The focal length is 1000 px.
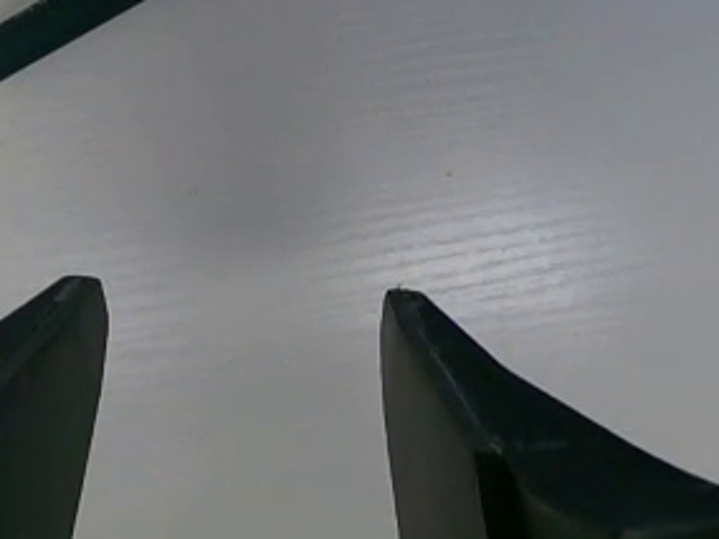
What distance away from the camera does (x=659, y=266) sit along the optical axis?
34.4 centimetres

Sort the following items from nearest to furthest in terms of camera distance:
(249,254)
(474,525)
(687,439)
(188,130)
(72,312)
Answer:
(474,525) → (72,312) → (188,130) → (249,254) → (687,439)

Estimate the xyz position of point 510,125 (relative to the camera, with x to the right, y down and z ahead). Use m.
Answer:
(0.045, -0.044, 0.305)

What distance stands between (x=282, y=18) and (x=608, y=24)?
0.333 ft

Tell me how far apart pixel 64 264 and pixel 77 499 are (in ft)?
0.509

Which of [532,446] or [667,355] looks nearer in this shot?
[532,446]

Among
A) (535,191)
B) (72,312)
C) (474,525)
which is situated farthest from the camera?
(535,191)

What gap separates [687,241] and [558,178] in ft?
0.188

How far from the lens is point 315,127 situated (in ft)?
0.937

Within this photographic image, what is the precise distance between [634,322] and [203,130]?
6.52 inches

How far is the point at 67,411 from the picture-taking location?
12.8 cm

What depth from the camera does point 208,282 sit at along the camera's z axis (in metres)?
0.294

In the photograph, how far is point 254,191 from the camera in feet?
0.943

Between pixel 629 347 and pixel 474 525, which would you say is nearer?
pixel 474 525

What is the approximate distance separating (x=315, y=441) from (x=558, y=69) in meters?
0.140

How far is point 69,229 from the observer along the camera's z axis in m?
0.274

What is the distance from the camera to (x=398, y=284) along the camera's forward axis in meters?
0.315

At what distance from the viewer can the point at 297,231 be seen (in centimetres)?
29.7

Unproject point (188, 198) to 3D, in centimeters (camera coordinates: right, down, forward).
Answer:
(-4.9, -2.0, 28.2)

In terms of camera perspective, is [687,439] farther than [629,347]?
Yes

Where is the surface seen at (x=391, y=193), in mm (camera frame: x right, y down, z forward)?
(9, -23, 301)

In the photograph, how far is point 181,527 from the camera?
0.326 metres

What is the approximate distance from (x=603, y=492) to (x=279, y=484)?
26.4 centimetres
